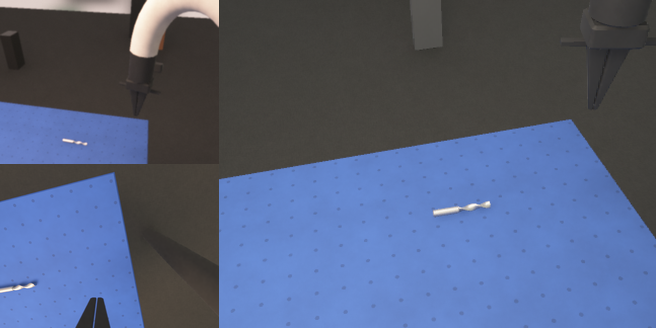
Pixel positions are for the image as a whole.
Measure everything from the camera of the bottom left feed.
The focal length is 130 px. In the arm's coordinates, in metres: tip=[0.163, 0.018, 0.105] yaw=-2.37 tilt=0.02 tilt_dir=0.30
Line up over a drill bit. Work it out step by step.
Drill bit: at (16, 287)
Going straight down, the gripper lands at: (103, 254)
Error right in the image ≈ -0.163 m
Error up in the image ≈ -0.069 m
Image right, in the arm's axes = (cos(yaw), sin(yaw)) = (cos(-2.37), sin(-2.37)) = (-0.717, -0.697)
Image up, in the arm's axes = (-sin(yaw), cos(yaw)) = (0.697, -0.717)
Move = error right × image right + error up × image up = -0.163 × (-0.717, -0.697) + (-0.069) × (0.697, -0.717) = (0.069, 0.163) m
Goal = tip + move = (0.163, 0.018) + (0.069, 0.163) = (0.232, 0.181) m
Distance to move = √(0.069² + 0.163²) = 0.177 m
Already lined up (within 0.02 m)? 0.177 ≥ 0.02, so no
